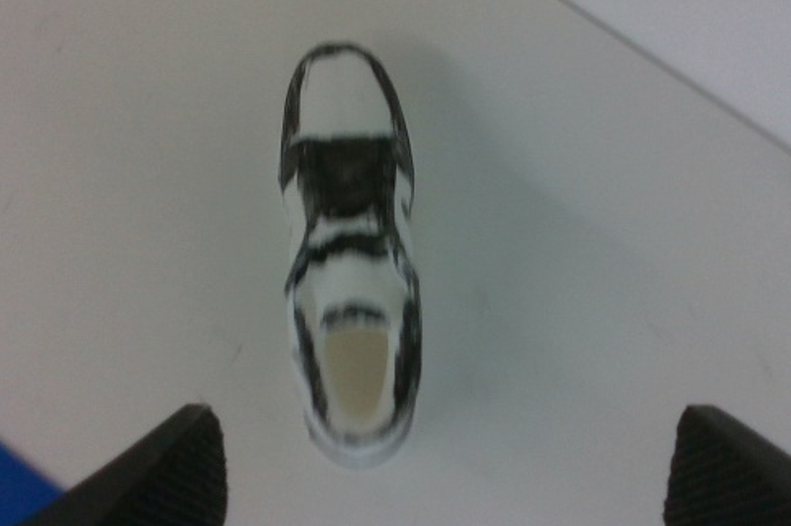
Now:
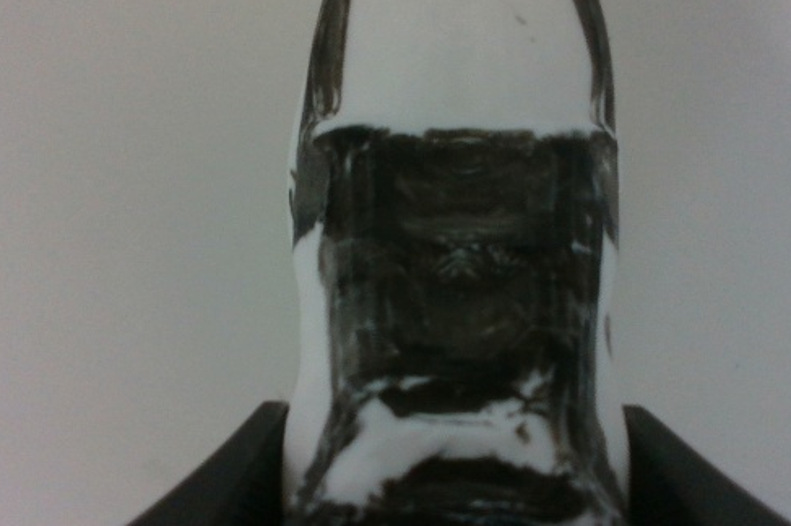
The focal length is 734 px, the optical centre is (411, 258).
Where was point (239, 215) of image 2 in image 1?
[248, 215]
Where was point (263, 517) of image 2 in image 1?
on the gripper
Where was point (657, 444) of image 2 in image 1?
on the gripper
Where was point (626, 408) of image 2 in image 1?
on the gripper
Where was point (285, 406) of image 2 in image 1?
on the gripper
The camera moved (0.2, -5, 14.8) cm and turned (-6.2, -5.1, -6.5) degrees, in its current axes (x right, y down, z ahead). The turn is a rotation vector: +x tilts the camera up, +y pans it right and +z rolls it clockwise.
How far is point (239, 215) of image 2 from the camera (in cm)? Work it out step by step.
In image 1: (248, 215)
Lens distortion: small
Without the rotation = (248, 215) rotated by (6.2, 5.1, 6.5) degrees = (324, 121)
Shift in y = 121 - 215 = -94 px
Pixels from centre = 121 - 258 = -137 px
Depth = (focal length × move down - pixels from centre × move ahead) / shift = (734 × (-5) - (-137) × 14.8) / (-94) = (-3670 - (-2027.6)) / (-94) = -1642.4 / (-94) = 17.5 cm
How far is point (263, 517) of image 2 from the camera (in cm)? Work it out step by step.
In image 1: it moves with the camera, so can't triangulate
Depth ≈ 9.5 cm
